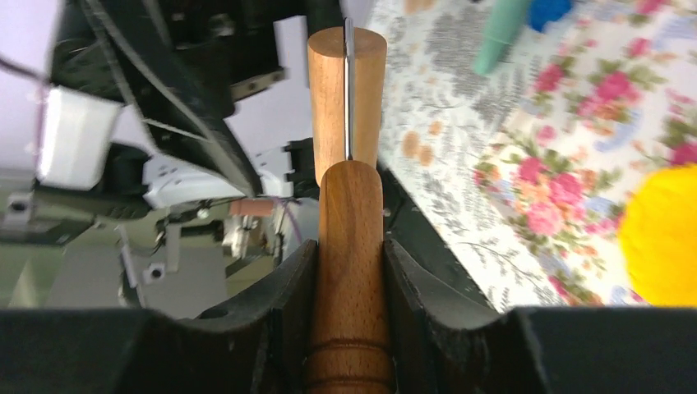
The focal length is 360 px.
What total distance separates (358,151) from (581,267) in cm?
22.4

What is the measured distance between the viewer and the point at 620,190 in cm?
26.8

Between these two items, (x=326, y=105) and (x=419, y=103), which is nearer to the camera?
(x=326, y=105)

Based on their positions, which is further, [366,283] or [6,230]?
[6,230]

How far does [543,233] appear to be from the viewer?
1.058 ft

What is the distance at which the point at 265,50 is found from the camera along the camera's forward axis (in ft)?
0.805

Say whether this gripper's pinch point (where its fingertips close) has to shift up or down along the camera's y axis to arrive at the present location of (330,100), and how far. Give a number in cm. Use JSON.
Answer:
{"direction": "up", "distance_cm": 6.9}

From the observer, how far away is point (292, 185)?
508mm

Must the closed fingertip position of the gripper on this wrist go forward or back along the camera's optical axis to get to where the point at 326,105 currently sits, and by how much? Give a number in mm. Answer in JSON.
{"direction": "forward", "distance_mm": 35}

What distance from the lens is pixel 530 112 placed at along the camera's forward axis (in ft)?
1.119

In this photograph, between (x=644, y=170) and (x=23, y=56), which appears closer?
(x=644, y=170)

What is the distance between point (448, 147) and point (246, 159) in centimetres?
32.0

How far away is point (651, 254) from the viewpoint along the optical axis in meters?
0.237

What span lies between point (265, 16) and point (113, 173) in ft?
1.164

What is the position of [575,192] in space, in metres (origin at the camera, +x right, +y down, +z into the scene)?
(0.190, -0.007, 0.299)

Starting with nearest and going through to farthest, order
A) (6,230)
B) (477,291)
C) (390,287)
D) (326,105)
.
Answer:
1. (390,287)
2. (326,105)
3. (477,291)
4. (6,230)

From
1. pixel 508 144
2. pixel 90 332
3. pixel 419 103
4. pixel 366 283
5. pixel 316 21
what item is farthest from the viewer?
pixel 419 103

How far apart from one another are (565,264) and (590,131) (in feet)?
0.372

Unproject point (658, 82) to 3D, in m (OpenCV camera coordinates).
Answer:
(0.219, -0.085, 0.251)

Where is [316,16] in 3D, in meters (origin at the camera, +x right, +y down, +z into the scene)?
(-0.022, -0.114, 0.218)

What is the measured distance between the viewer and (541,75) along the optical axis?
33.3 cm

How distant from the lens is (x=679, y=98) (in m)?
0.240

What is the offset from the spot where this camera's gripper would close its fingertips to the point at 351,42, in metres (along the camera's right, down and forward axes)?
(0.001, -0.094, 0.019)

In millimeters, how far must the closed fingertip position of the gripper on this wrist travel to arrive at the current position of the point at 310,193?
380

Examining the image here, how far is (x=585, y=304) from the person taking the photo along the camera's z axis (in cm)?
28.6

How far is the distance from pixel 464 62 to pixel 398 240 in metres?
0.256

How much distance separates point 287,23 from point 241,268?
7.676 feet
